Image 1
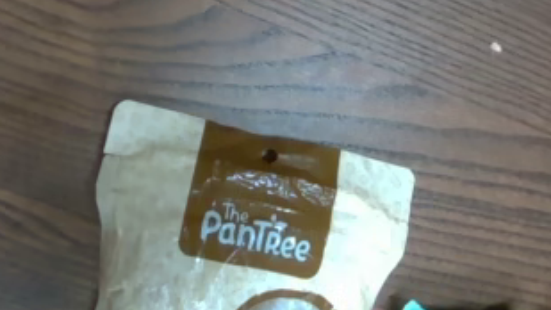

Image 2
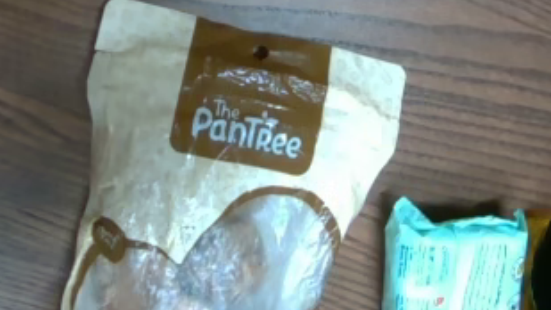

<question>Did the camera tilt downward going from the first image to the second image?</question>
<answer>yes</answer>
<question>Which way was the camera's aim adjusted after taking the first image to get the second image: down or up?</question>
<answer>down</answer>
